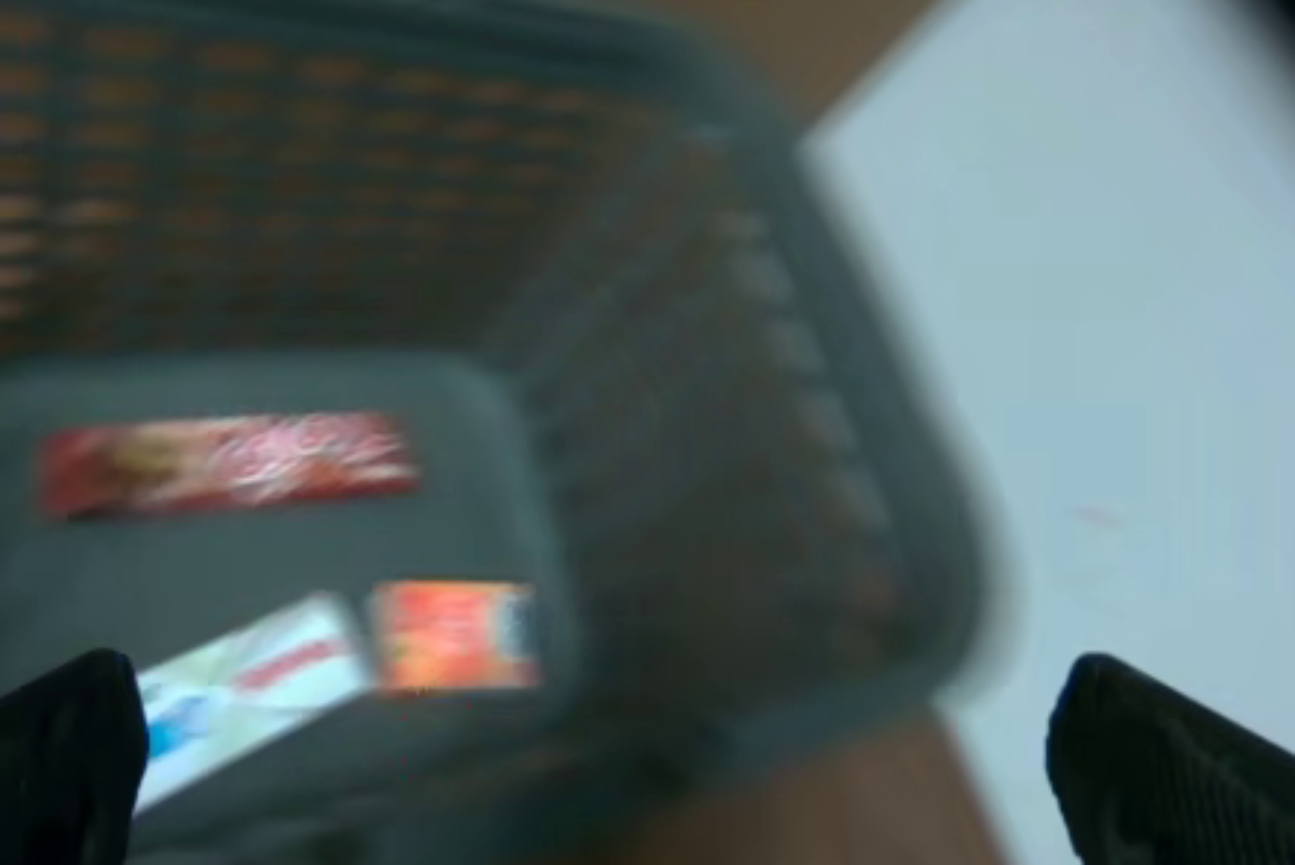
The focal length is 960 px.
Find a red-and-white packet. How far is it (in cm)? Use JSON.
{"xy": [221, 461], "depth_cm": 46.2}
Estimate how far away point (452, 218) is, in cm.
46.8
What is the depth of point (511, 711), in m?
0.480
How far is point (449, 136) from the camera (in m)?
0.419
